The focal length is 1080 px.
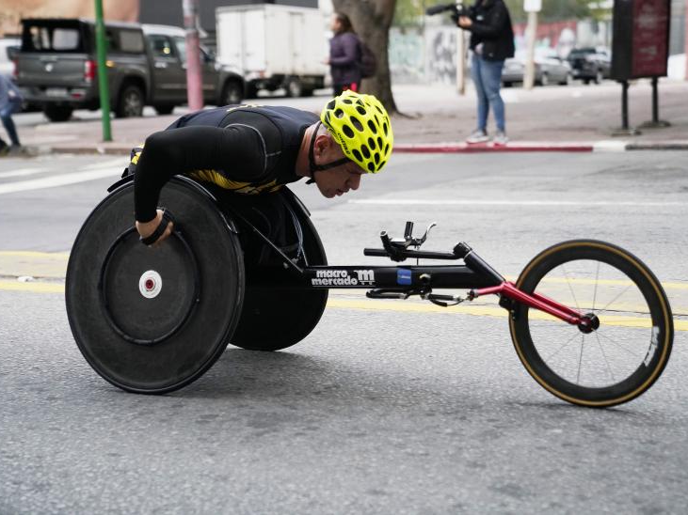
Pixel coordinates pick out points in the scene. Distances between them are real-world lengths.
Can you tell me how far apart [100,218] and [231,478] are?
129 centimetres

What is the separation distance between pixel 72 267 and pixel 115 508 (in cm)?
134

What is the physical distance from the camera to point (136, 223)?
12.5 feet

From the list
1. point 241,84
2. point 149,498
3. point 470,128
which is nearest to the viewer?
point 149,498

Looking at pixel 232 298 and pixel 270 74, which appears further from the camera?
pixel 270 74

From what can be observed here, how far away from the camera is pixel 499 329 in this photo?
16.2 ft

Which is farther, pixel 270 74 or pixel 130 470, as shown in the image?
pixel 270 74

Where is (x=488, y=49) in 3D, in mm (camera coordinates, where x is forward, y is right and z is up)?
(13045, 1750, 2533)

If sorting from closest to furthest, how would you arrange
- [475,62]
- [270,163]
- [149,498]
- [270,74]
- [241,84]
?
[149,498] < [270,163] < [475,62] < [241,84] < [270,74]

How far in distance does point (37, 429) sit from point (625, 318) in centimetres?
208

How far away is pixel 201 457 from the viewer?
3367 mm

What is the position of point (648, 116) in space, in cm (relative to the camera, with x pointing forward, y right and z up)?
(1721, 490, 228)

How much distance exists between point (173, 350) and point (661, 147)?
1014 centimetres

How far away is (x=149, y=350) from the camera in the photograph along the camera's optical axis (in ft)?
12.9

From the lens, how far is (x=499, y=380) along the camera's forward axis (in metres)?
4.12

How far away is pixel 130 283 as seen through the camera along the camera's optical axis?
3985 millimetres

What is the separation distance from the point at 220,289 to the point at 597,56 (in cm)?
4371

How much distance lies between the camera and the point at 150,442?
3514mm

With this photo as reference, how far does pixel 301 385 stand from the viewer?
4124 mm

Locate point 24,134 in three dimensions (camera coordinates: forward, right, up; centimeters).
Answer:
(1942, -575, 221)

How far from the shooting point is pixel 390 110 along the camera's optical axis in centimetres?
1929

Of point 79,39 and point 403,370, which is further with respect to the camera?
point 79,39

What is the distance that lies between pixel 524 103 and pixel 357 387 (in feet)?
66.9
